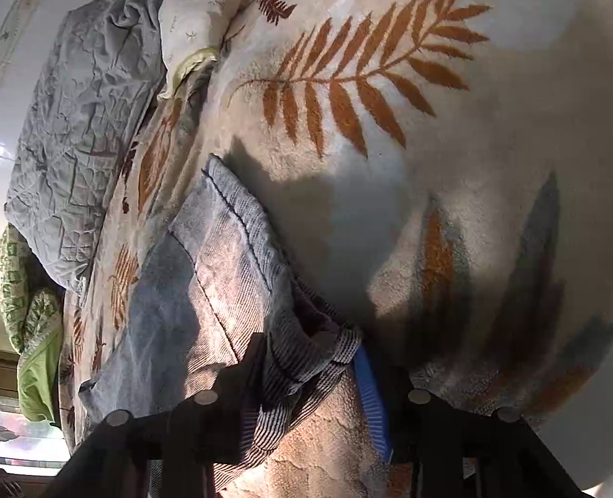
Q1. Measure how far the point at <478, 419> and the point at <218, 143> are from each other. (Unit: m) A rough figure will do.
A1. It comes to 0.25 meters.

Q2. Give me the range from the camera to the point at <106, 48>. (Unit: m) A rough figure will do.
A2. It's roughly 0.31 meters from the lens.

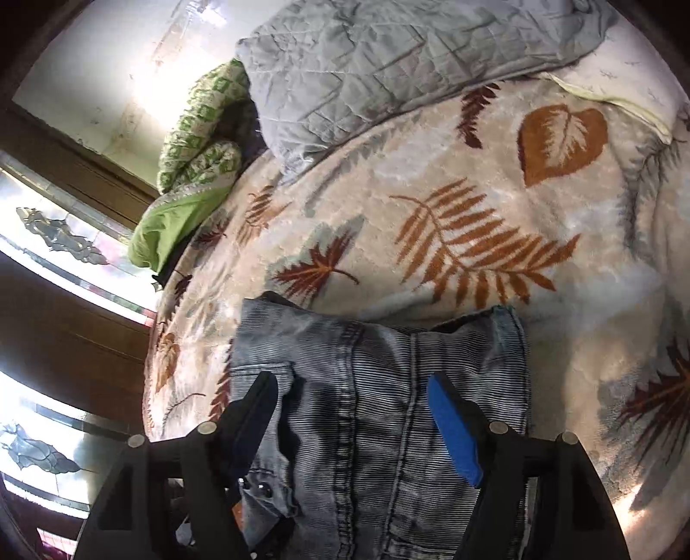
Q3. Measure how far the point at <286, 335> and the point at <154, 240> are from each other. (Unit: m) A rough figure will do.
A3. It comes to 0.63 meters.

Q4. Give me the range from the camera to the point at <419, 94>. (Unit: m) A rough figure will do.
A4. It's roughly 0.27 meters from the lens.

